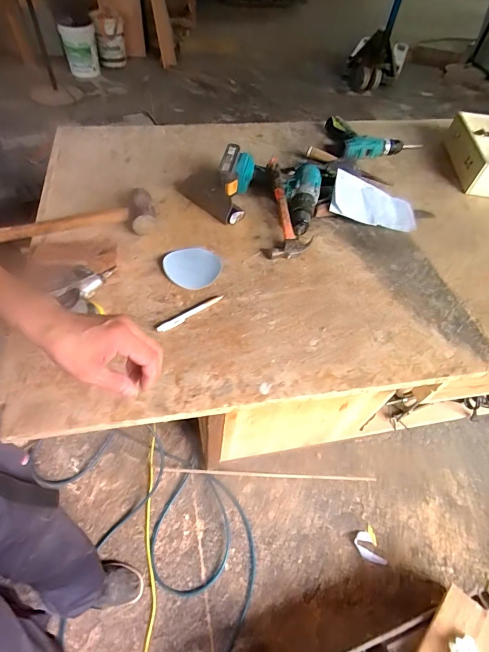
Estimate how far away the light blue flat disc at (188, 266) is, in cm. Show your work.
Edges: (161, 267), (221, 267)
Real size across the view: about 12.2 cm
Size in the image = 221 - 161 = 60 px
Focal length: about 340 px
Distance from the camera = focal length * real size / size in the image = 340 * 12.2 / 60 = 69.1 cm
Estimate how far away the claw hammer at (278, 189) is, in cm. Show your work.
Edges: (275, 159), (277, 258)
Real size across the view: about 22.3 cm
Size in the image = sqrt((277 - 275)^2 + (258 - 159)^2) = 99 px
Distance from the camera = focal length * real size / size in the image = 340 * 22.3 / 99 = 76.6 cm
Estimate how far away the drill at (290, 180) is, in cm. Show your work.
Edges: (219, 165), (318, 205)
Real size across the view: about 24.9 cm
Size in the image = sqrt((318 - 219)^2 + (205 - 165)^2) = 107 px
Distance from the camera = focal length * real size / size in the image = 340 * 24.9 / 107 = 79.1 cm
